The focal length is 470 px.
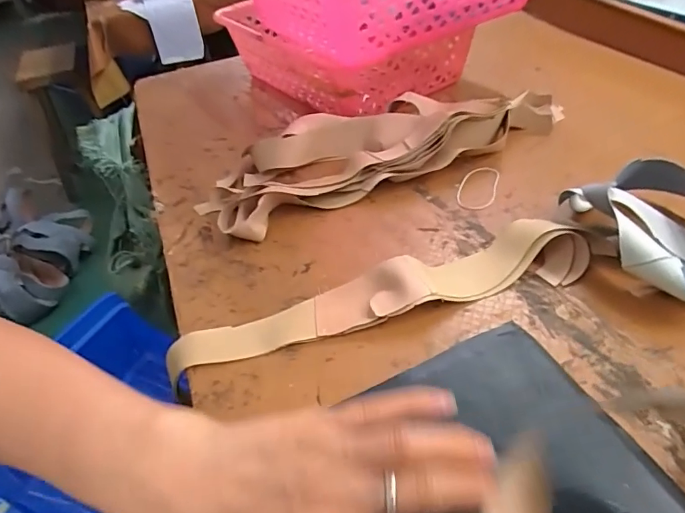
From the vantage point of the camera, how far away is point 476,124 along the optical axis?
61.6cm

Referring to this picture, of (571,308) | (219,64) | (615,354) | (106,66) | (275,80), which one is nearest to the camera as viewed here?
(615,354)

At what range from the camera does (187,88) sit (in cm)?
92.2

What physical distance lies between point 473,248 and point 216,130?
0.49m

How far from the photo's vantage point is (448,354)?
402 mm

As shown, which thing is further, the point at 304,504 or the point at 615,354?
the point at 615,354

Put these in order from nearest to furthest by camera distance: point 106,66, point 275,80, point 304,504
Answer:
point 304,504, point 275,80, point 106,66

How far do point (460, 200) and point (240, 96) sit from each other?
0.50 m

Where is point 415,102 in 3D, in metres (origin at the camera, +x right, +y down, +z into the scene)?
(0.107, -0.223, 0.675)

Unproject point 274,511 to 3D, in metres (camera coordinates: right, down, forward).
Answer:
(-0.031, 0.119, 0.219)

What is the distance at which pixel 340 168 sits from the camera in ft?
2.25

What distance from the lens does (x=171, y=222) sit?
0.61m

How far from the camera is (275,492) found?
0.22 metres

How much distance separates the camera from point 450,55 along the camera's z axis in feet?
2.50

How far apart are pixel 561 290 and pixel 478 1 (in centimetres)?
43.1

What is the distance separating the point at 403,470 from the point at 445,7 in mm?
602

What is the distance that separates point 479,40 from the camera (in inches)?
29.73

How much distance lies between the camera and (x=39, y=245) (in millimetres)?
1450

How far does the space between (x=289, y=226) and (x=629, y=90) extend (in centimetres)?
68.8

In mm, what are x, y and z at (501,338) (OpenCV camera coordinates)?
(140, 71, 404)

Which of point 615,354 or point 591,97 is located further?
point 591,97

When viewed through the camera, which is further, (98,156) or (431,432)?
(98,156)

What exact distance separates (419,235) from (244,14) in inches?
23.55
